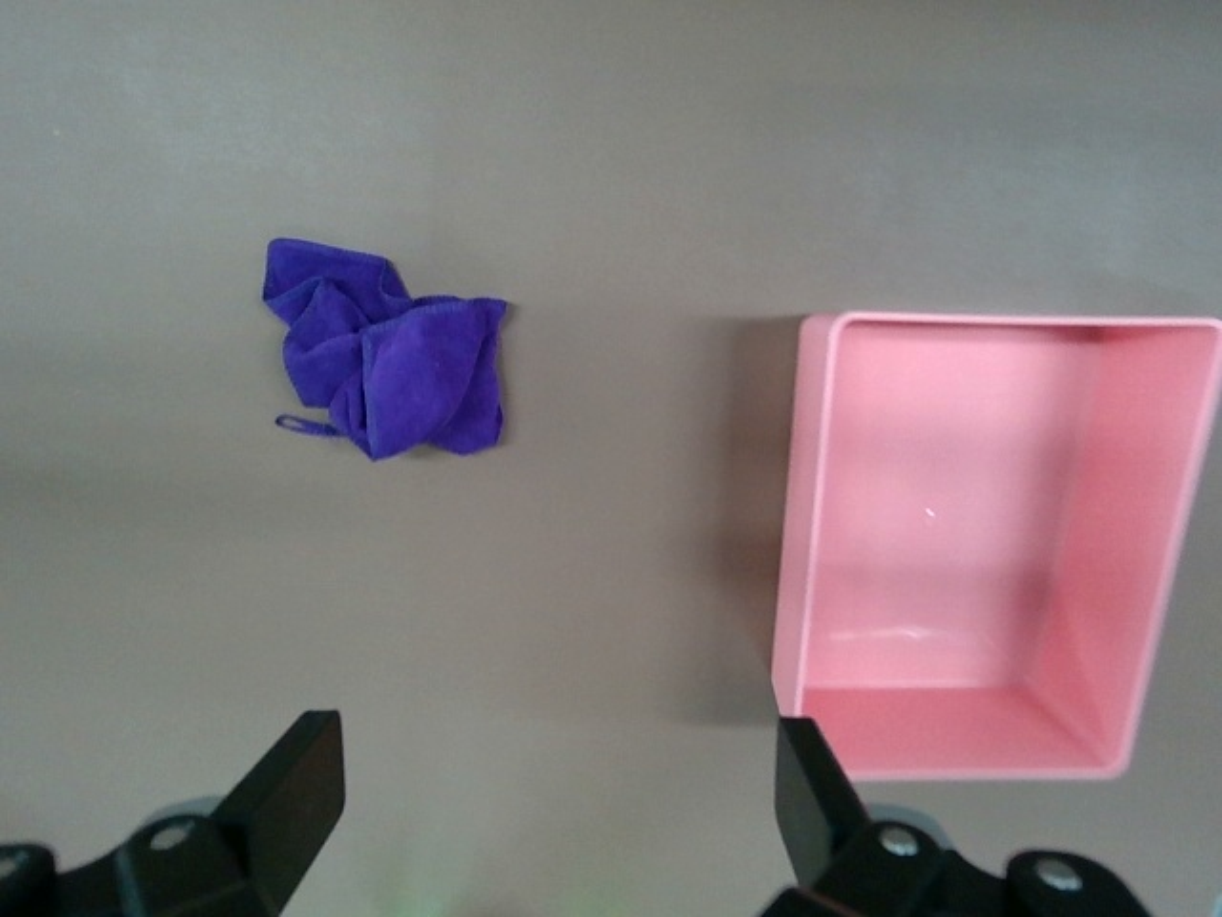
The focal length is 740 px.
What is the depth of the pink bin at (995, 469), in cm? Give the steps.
Actual span ≈ 33.0 cm
Opposite edges: (974, 777), (1013, 318)
Span in the image = sqrt((1013 - 974)^2 + (777 - 318)^2) = 461 px
Depth = focal length * actual span / span in the image = 740 * 33.0 / 461 = 53.0 cm
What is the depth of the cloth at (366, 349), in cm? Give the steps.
Actual span ≈ 14.2 cm
Opposite edges: (283, 347), (495, 354)
Span in the image = sqrt((495 - 283)^2 + (354 - 347)^2) = 212 px
Depth = focal length * actual span / span in the image = 740 * 14.2 / 212 = 49.6 cm
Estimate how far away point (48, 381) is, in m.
0.52
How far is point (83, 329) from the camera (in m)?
0.51
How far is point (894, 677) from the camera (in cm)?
61.0
